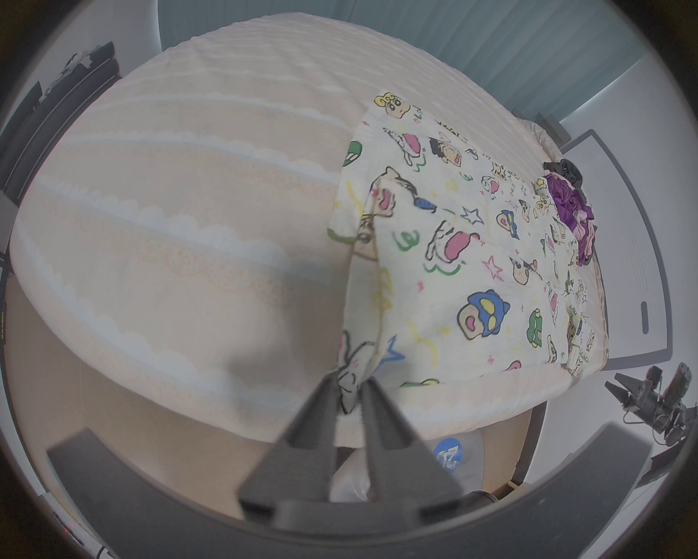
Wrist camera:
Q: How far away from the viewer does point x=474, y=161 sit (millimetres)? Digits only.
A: 211
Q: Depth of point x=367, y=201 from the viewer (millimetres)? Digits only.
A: 125
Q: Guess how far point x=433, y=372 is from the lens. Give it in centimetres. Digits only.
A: 10.4
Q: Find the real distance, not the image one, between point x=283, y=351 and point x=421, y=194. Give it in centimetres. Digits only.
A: 15.8
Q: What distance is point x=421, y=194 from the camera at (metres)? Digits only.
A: 0.148
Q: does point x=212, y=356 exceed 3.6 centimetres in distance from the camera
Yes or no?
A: Yes
